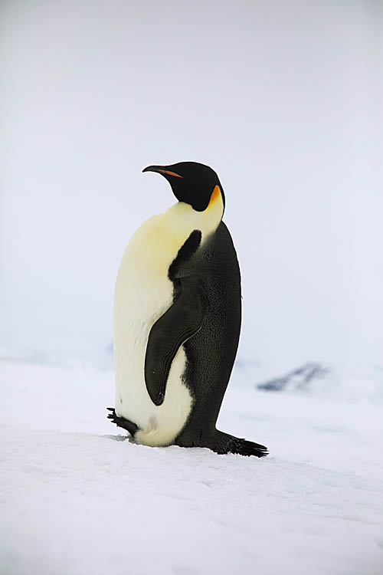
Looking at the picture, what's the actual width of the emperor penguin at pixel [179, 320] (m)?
I'd say 0.434 metres.

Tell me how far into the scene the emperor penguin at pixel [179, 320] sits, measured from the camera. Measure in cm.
Maybe 308.8 centimetres.

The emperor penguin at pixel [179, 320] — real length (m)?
Maybe 0.980 metres.

